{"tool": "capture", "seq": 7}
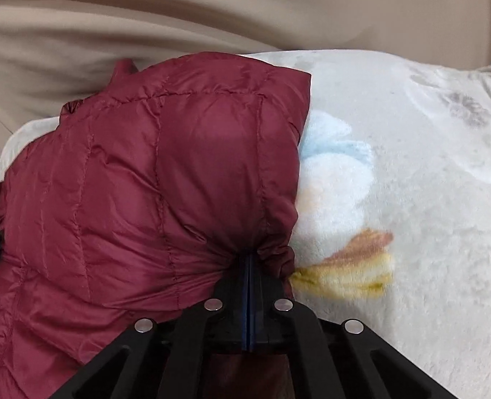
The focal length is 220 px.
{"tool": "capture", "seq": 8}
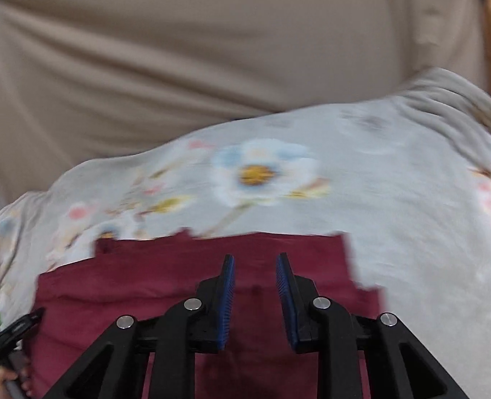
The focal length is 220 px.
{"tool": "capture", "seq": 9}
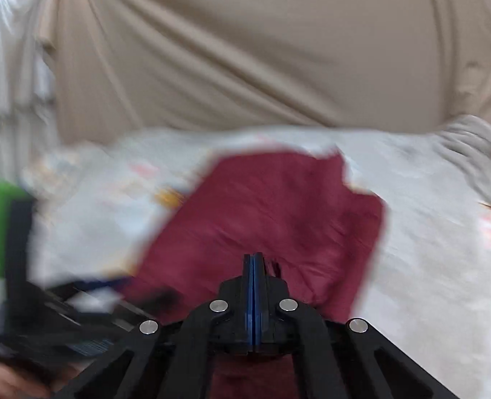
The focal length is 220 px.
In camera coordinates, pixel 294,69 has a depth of 43.6 cm.
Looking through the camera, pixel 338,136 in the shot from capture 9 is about 48.4 cm away.
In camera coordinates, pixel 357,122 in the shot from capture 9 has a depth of 49.0 cm.
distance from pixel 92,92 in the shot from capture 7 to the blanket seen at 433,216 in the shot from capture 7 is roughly 41.0 cm
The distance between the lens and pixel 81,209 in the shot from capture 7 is 10.6 cm.
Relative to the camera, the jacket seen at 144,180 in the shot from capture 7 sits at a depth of 10.6 cm.
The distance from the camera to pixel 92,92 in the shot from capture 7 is 25.0 cm.
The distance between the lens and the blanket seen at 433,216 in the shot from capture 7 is 8.9 cm.
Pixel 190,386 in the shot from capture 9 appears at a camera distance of 4.0 cm.
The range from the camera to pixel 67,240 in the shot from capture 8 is 40.8 cm.
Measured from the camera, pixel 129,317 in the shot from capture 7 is 9.5 cm away.
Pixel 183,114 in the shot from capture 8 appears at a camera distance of 43.6 cm.
